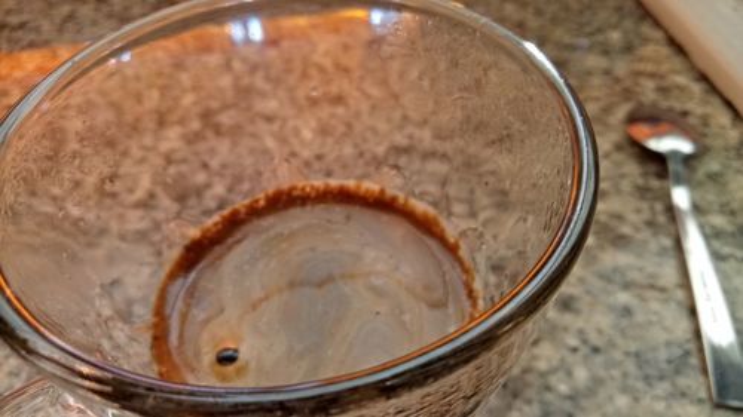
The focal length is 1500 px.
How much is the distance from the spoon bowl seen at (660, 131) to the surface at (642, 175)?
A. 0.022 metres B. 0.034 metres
A
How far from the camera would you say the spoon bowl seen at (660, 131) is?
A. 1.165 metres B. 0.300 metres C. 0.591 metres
C
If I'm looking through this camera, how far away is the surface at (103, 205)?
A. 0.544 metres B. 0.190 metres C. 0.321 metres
A
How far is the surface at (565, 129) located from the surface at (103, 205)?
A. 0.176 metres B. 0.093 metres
A
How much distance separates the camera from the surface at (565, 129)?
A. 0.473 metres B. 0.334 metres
A
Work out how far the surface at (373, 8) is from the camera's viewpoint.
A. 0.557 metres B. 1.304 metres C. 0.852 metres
A
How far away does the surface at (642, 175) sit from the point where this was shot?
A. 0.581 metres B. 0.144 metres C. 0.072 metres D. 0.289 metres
A
